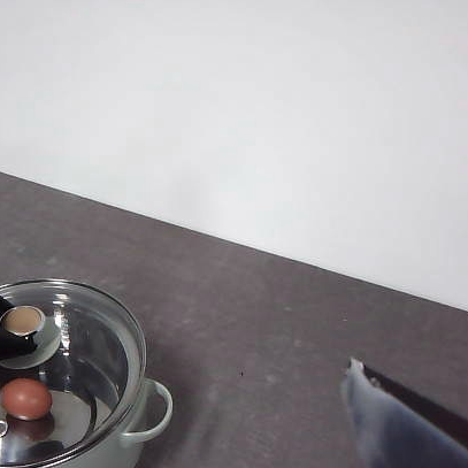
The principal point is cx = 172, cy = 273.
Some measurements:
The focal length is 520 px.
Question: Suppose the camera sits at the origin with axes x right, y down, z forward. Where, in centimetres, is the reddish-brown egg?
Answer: [-15.1, 13.1, 54.1]

